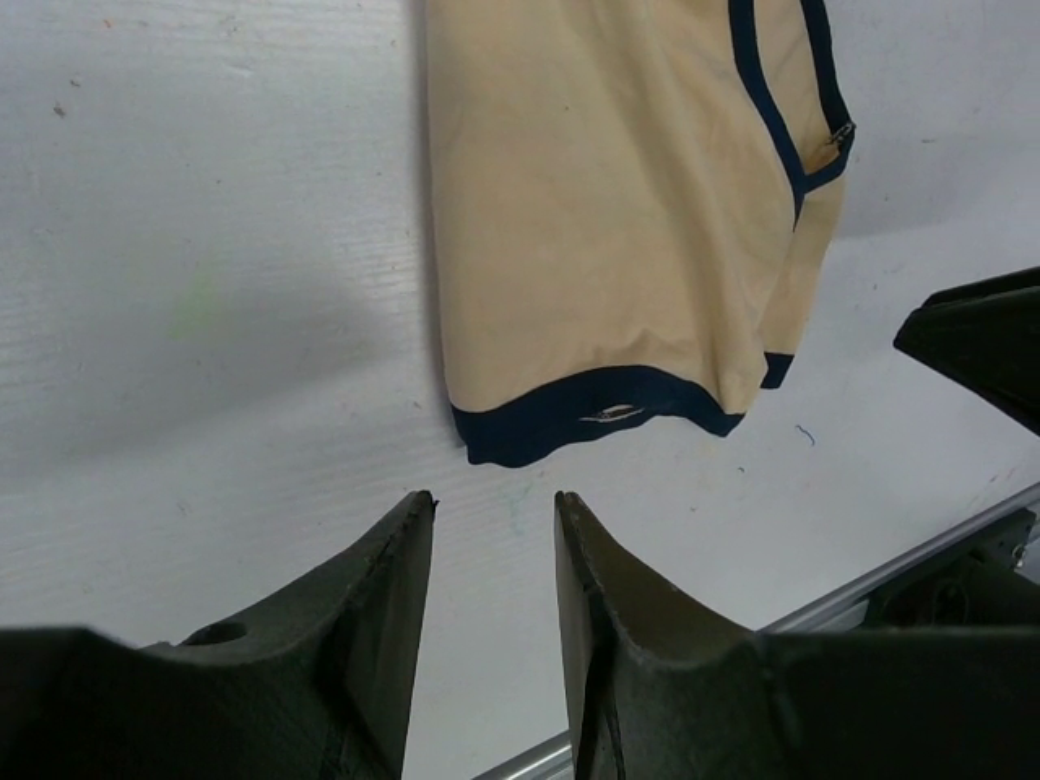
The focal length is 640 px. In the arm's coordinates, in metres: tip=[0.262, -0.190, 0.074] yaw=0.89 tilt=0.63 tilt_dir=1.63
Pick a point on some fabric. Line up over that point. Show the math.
Fabric: pixel (637, 155)
Where the gripper would land: (404, 396)
Error right in the image ≈ 0.083 m
Error up in the image ≈ 0.070 m
Image right, in the arm's axes = (cos(yaw), sin(yaw)) = (cos(0.89), sin(0.89)) = (0.629, 0.777)
Image up, in the arm's axes = (-sin(yaw), cos(yaw)) = (-0.777, 0.629)
Move = error right × image right + error up × image up = 0.083 × (0.629, 0.777) + 0.070 × (-0.777, 0.629) = (-0.002, 0.109) m
Target = tip + move = (0.262, -0.190) + (-0.002, 0.109) = (0.260, -0.081) m
Length of the move = √((-0.002)² + 0.109²) = 0.109 m
Already lined up (within 0.02 m)? 0.109 ≥ 0.02, so no
